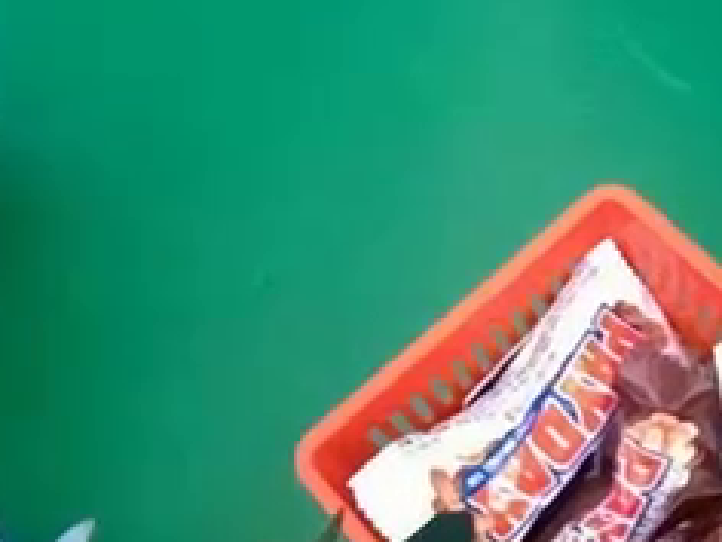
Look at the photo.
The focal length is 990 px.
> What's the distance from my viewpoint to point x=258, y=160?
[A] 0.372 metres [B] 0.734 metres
A
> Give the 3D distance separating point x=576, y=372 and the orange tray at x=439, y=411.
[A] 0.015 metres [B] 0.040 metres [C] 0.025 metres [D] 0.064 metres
B
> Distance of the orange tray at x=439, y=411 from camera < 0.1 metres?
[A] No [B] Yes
A
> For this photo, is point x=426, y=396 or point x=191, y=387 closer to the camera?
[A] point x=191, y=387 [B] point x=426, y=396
B
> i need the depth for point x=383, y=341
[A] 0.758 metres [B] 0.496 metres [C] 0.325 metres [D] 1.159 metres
C
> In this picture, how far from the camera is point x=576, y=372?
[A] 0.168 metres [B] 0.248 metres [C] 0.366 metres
B
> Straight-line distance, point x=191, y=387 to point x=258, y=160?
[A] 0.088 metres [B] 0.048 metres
A
